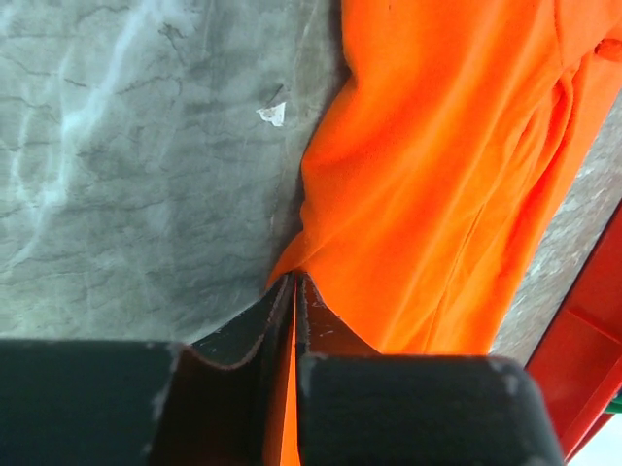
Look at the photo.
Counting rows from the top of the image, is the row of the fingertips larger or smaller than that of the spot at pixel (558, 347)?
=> The row number is smaller for the fingertips.
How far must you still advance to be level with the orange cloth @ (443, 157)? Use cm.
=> I'd say 4 centimetres.
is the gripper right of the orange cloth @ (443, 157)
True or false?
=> False
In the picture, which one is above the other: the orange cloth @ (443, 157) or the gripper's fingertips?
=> The orange cloth @ (443, 157) appears above the gripper's fingertips in the picture.
